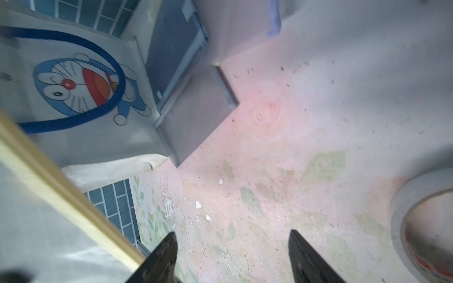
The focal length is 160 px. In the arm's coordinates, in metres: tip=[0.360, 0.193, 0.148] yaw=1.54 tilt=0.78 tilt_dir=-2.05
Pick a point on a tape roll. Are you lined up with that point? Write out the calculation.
Tape roll: at (416, 260)
Spot straight below the gripper: (301, 179)
Error right in the image ≈ 0.092 m
Error up in the image ≈ -0.035 m
Image right, in the arm's axes = (cos(yaw), sin(yaw)) = (cos(1.54), sin(1.54)) = (0.031, 1.000)
Image up, in the arm's axes = (-sin(yaw), cos(yaw)) = (-1.000, 0.031)
Move = error right · image right + error up · image up = 0.092 · (0.031, 1.000) + (-0.035) · (-1.000, 0.031) = (0.038, 0.091) m
Goal = tip + move = (0.360, 0.193) + (0.038, 0.091) = (0.398, 0.284) m
Length of the move = √(0.038² + 0.091²) = 0.099 m
Lined up (within 0.02 m)? 0.099 ≥ 0.02, so no
